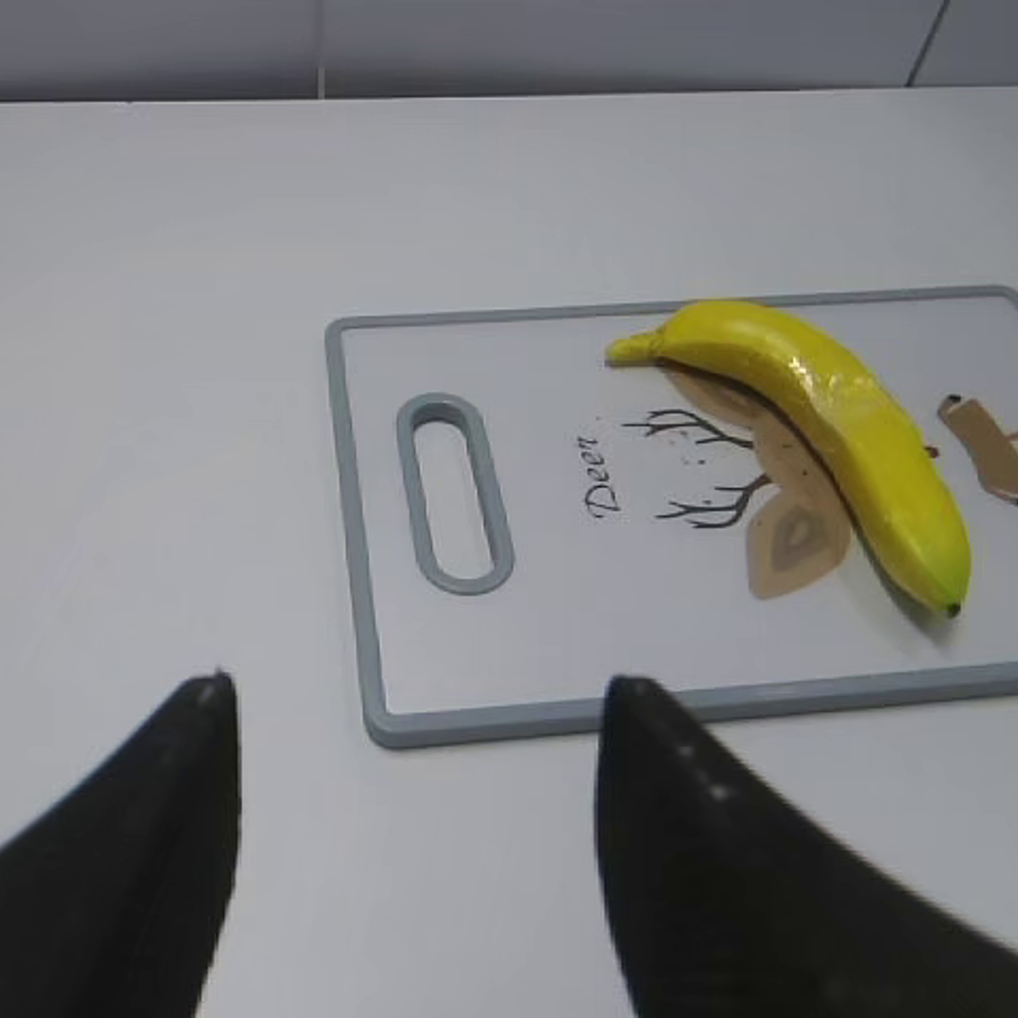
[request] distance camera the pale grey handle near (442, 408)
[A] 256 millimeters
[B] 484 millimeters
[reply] [B] 484 millimeters
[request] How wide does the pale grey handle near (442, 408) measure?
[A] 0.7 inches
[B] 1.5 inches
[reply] [B] 1.5 inches
